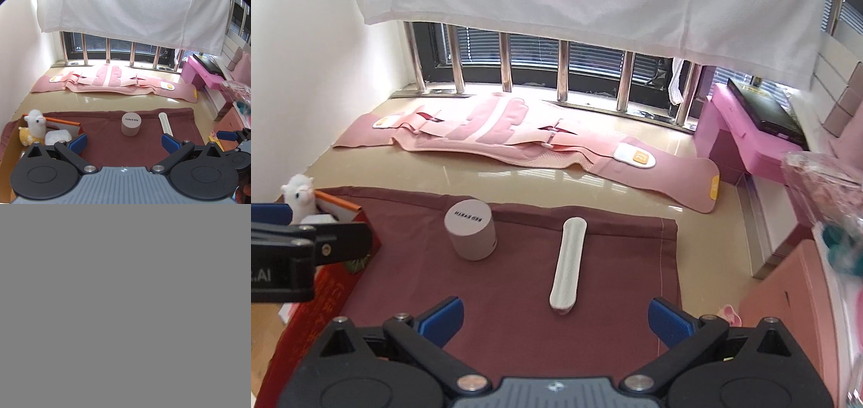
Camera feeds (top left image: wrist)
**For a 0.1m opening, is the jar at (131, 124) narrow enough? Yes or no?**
yes

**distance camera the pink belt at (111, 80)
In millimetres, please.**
around 529mm

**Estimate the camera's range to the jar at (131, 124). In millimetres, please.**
around 319mm

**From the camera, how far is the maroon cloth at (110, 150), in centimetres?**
around 30.6cm

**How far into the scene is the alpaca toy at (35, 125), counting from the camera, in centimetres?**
around 23.8cm

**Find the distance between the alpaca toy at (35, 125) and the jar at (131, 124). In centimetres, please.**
around 26.3cm

